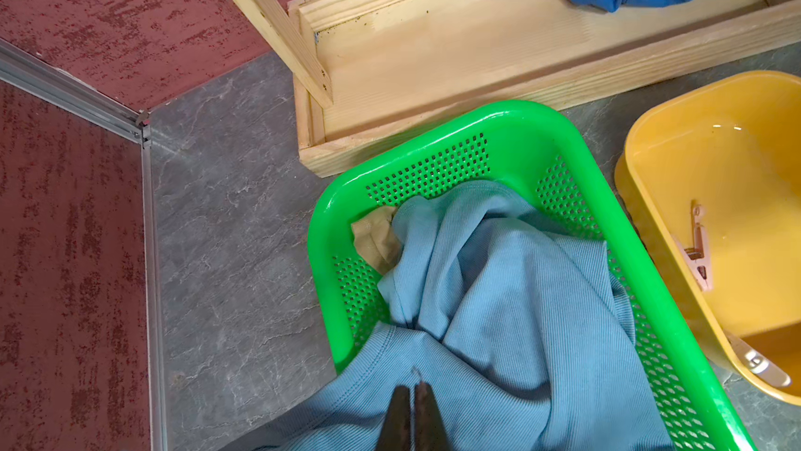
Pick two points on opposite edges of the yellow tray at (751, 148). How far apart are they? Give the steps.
Real span ~ 24.1 cm
Opposite edges: (740, 74), (740, 373)
Span in pixels = 373 - 74 = 299 px
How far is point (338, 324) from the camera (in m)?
0.284
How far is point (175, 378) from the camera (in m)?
0.415
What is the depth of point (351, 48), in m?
0.464
